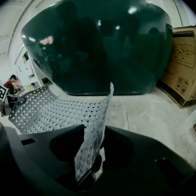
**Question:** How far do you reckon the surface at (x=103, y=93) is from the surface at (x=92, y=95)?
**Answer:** 9.3 centimetres

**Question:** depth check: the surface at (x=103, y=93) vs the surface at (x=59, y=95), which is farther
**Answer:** The surface at (x=59, y=95)

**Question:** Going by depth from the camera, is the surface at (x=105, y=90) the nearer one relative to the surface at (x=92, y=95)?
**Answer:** Yes

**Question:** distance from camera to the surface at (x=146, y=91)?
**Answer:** 34.2 centimetres

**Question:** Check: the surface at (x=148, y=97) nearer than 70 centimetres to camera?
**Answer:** Yes

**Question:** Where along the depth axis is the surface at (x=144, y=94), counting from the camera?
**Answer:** 36.4 centimetres

